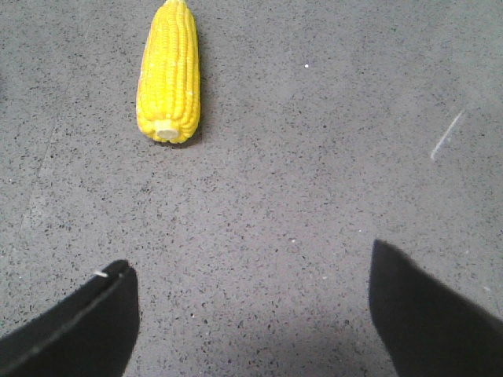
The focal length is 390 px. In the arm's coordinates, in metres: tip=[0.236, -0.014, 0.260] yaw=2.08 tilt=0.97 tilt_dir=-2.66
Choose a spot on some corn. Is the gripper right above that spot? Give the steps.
Corn: pixel (168, 71)
Spot straight below the gripper: (247, 372)
Gap right in the image ≈ -0.065 m
Gap up in the image ≈ 0.214 m
Image right, in the arm's axes = (cos(yaw), sin(yaw)) = (cos(2.08), sin(2.08)) = (-0.487, 0.873)
Image up, in the arm's axes = (-sin(yaw), cos(yaw)) = (-0.873, -0.487)
Move = gap right × image right + gap up × image up = -0.065 × (-0.487, 0.873) + 0.214 × (-0.873, -0.487) = (-0.155, -0.161) m
New position = tip + move = (0.236, -0.014) + (-0.155, -0.161) = (0.081, -0.175) m
Length of the move = √((-0.155)² + (-0.161)²) = 0.223 m
Lined up (within 0.02 m)? 0.223 ≥ 0.02, so no
